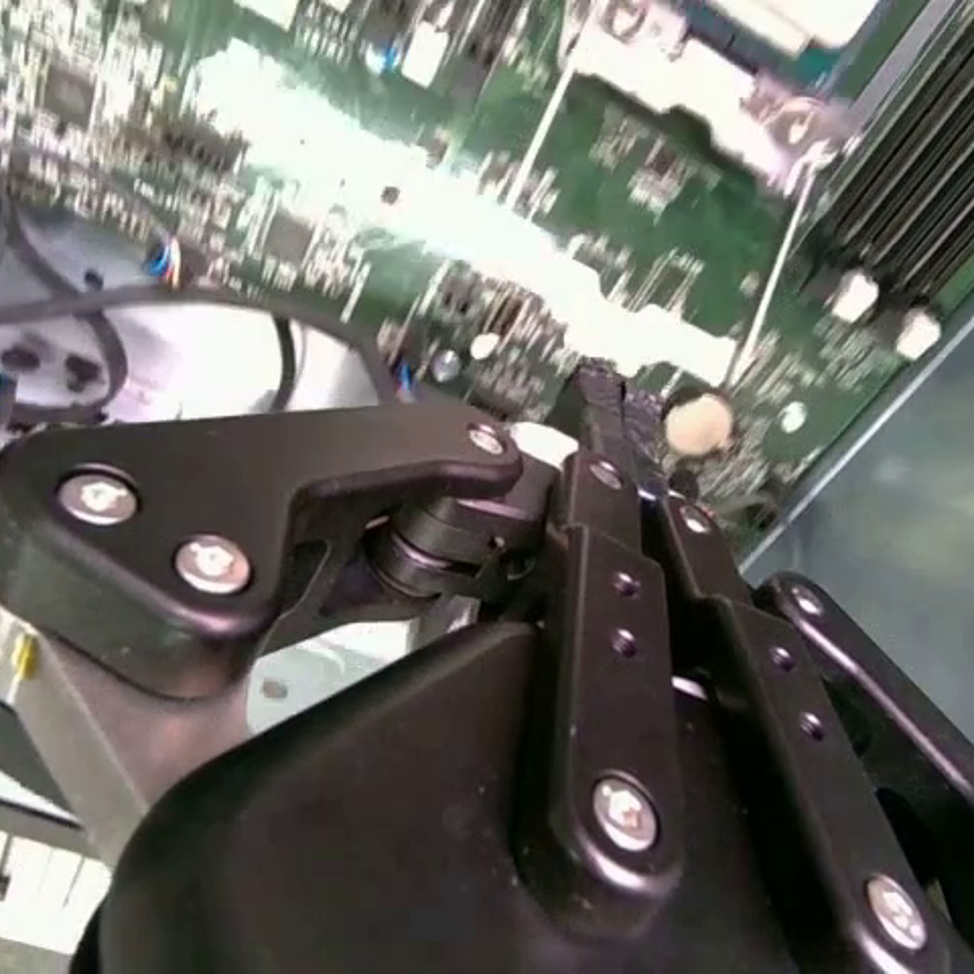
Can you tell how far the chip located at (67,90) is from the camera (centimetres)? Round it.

Estimated at 19 cm.

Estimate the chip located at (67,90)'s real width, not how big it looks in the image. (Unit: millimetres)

Around 12 mm across.

